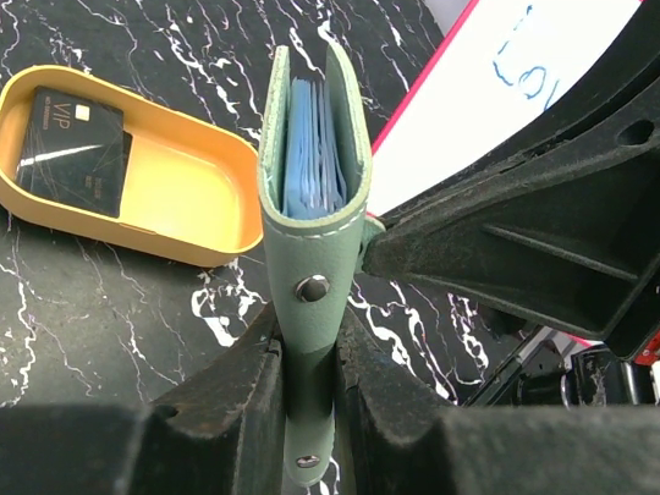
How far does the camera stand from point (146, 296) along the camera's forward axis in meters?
0.368

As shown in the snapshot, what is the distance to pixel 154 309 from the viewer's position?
0.369 m

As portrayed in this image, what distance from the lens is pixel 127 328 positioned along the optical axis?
1.160 ft

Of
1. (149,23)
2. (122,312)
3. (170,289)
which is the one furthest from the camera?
(149,23)

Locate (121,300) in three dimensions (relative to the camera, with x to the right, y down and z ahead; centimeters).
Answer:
(-14.2, 3.6, 35.7)

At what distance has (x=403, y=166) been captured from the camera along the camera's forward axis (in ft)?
1.609

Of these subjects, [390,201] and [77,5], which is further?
[390,201]

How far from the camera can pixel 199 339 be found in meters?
0.382

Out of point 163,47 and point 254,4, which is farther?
point 254,4

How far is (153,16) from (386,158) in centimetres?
24.0

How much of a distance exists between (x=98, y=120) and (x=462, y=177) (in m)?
0.289

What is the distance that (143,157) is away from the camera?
1.306 feet

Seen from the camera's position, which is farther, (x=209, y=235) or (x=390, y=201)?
(x=390, y=201)

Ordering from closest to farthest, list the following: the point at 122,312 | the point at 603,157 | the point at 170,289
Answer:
the point at 603,157 → the point at 122,312 → the point at 170,289

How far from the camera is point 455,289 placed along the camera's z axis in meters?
0.165

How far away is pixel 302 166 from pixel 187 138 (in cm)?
33.3

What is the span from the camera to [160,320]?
369mm

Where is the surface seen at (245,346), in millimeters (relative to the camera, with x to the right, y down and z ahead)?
(-17, 20, 107)

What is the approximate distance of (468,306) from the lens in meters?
0.585

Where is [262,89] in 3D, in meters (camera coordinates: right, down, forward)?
(-0.065, -0.150, 0.504)

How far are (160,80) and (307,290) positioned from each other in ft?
1.296

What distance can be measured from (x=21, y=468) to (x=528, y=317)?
6.26 inches

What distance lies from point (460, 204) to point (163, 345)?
274mm
